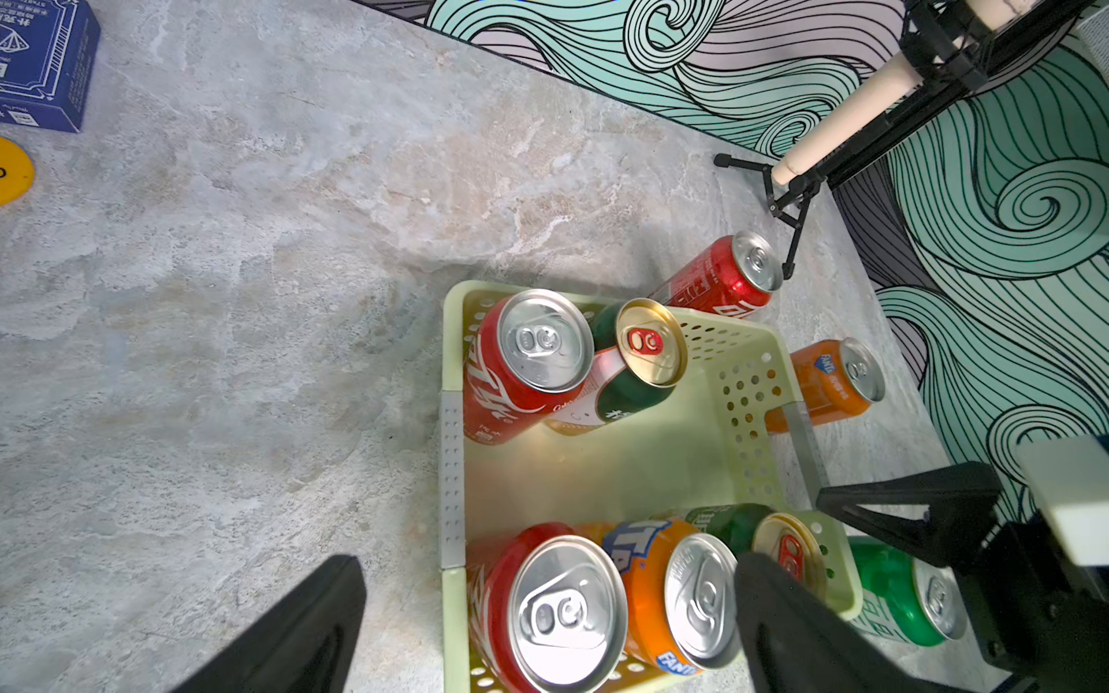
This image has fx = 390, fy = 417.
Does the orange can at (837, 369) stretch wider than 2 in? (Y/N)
Y
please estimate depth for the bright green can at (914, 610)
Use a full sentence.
The bright green can at (914, 610) appears at a camera distance of 10.0 in.
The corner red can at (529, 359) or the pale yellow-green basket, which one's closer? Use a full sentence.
Between the pale yellow-green basket and the corner red can at (529, 359), the lens is nearest to the corner red can.
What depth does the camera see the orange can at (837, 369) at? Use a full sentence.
The orange can at (837, 369) appears at a camera distance of 12.4 in.
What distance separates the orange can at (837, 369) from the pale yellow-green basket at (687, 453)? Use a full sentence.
From the orange can at (837, 369) to the pale yellow-green basket at (687, 453) it is 5.4 in.
